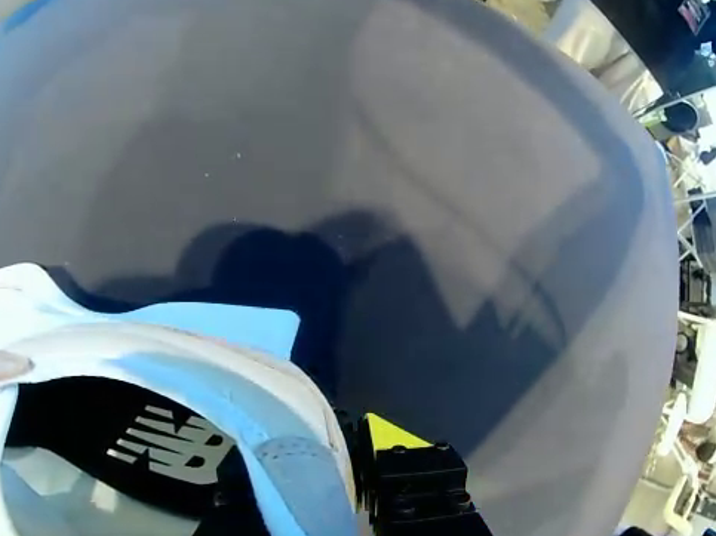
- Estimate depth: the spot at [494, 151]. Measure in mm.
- 208 millimetres
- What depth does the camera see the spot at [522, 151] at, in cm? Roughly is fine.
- 22 centimetres
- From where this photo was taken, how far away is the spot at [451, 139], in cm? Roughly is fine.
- 20 centimetres
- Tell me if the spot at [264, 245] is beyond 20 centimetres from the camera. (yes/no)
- No
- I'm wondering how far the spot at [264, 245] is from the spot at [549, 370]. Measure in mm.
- 227 millimetres
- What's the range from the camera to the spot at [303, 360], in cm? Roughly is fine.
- 16 centimetres
